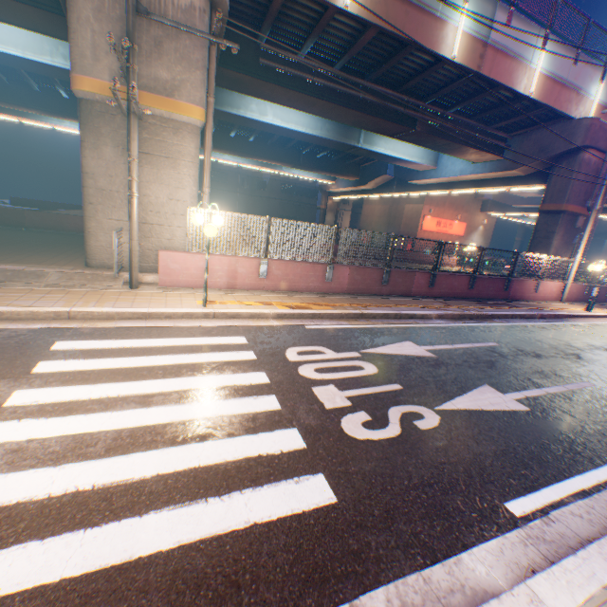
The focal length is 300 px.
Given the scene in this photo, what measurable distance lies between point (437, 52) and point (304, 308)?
39.0ft

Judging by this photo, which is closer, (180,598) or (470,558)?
(180,598)

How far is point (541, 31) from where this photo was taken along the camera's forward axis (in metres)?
13.5

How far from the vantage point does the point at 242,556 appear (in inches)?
88.9

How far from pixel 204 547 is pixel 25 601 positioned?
3.43 feet

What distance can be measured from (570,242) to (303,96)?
16951 millimetres

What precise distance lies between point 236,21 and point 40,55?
32.3 feet

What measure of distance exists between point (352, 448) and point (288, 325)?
4161 mm

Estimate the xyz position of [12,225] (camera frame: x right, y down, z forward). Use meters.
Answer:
(-14.40, -3.88, 15.03)

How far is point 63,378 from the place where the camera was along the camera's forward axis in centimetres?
411

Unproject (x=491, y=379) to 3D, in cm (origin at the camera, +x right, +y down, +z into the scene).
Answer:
(366, 148, 590)

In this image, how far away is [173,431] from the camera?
3.43 meters

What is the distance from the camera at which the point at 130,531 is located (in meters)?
2.32

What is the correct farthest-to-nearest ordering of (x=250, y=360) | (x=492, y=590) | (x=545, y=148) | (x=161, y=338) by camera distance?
(x=545, y=148) > (x=161, y=338) > (x=250, y=360) > (x=492, y=590)

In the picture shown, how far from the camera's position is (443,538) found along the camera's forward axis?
260 cm

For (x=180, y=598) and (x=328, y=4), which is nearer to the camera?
(x=180, y=598)

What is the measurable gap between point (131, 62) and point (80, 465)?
7.97 m

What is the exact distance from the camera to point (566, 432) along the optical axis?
443 cm

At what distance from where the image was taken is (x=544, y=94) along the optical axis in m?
14.6

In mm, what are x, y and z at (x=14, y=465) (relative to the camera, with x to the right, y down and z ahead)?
(-2615, 1464, 2748)

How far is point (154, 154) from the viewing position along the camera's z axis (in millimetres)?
8758

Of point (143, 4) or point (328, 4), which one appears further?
point (328, 4)

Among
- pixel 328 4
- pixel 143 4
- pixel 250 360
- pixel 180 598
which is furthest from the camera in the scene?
pixel 328 4
